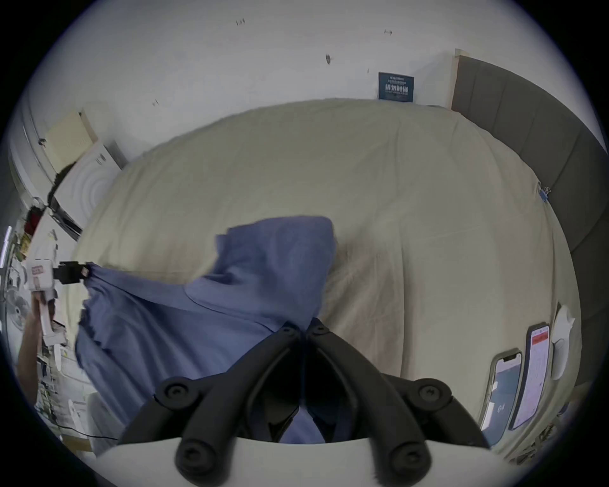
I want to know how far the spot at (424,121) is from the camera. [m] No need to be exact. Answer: roughly 0.37 m
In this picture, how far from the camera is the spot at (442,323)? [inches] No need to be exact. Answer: roughly 6 in
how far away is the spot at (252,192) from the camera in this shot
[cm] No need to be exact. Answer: roughly 29 cm
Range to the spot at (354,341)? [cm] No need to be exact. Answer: roughly 16 cm
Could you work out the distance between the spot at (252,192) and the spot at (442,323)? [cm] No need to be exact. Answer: roughly 33 cm
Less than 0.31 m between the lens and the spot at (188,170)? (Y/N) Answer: N
